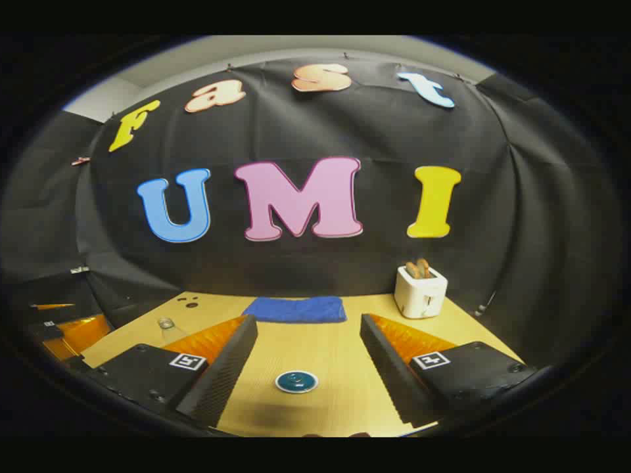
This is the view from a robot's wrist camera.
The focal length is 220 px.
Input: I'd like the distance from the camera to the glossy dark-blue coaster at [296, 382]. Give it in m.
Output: 0.351
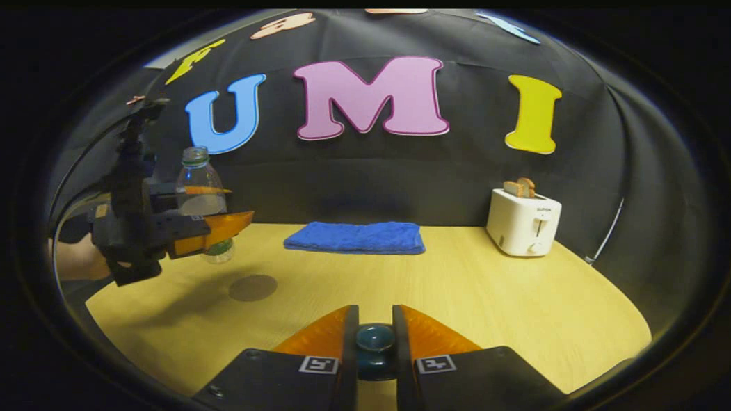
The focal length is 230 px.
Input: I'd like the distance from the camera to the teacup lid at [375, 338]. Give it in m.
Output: 0.097
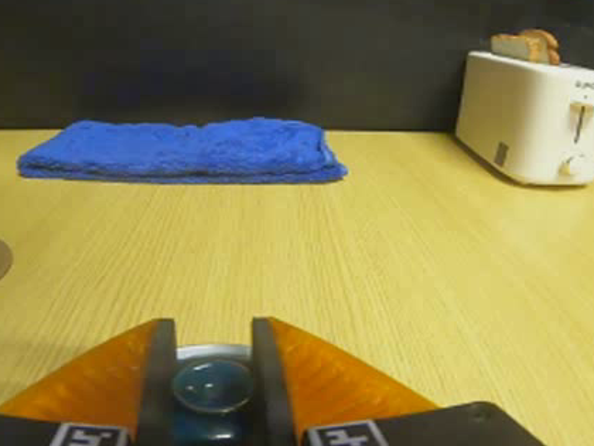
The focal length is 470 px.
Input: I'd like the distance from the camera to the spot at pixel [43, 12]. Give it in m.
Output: 0.462
